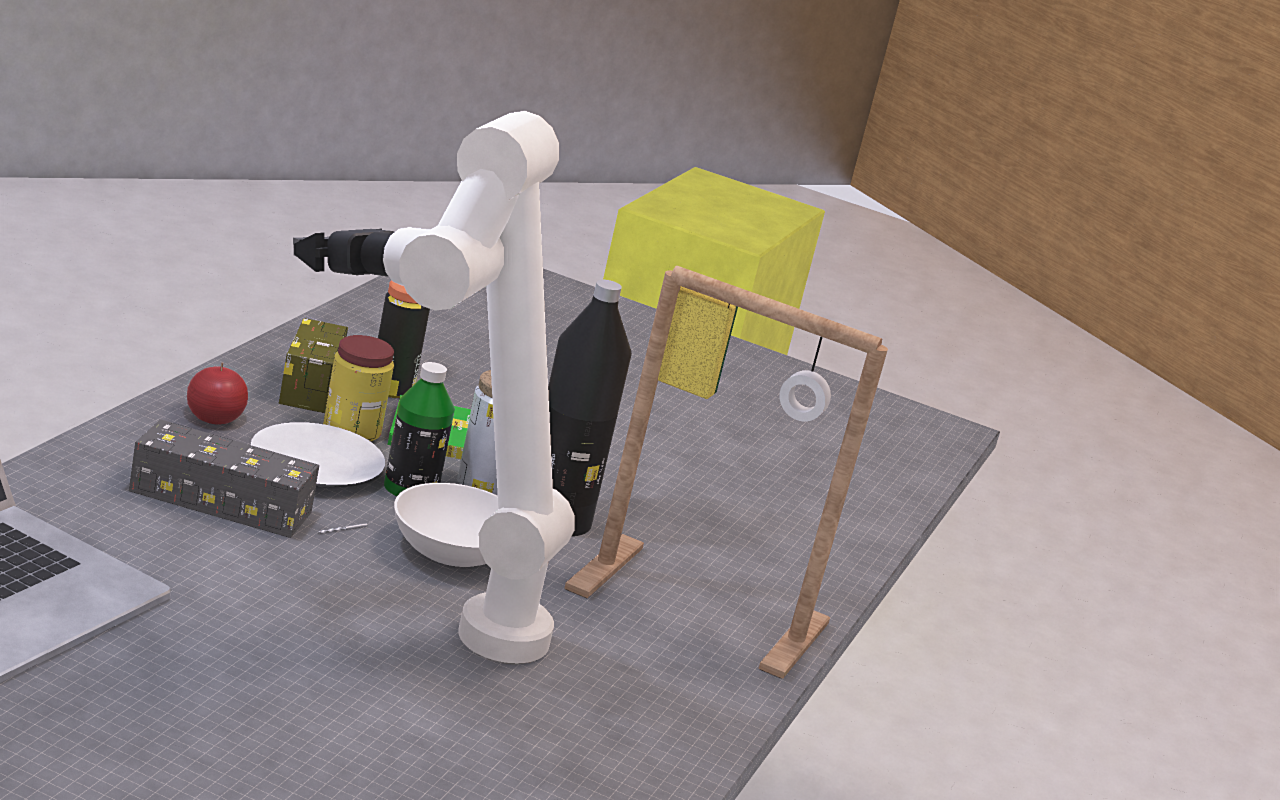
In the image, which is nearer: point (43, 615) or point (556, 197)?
point (43, 615)

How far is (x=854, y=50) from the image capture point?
693.6 centimetres

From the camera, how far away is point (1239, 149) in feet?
19.104

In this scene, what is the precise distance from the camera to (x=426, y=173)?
20.562 feet

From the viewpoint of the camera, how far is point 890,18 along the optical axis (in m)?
6.956

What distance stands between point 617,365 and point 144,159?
3610 mm

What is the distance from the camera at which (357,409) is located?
2621 mm

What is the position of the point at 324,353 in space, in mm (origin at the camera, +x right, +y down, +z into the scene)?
(-403, -59, 2701)

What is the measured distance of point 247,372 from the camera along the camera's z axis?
2770 millimetres

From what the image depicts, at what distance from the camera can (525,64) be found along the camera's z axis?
6280mm

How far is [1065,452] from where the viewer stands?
541.8cm

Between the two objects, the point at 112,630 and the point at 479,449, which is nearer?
the point at 112,630

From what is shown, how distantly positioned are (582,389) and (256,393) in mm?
496

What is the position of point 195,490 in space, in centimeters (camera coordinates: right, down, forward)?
(-50.3, 10.2, 239.4)

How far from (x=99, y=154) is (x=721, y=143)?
206.0cm

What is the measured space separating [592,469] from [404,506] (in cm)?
22.9
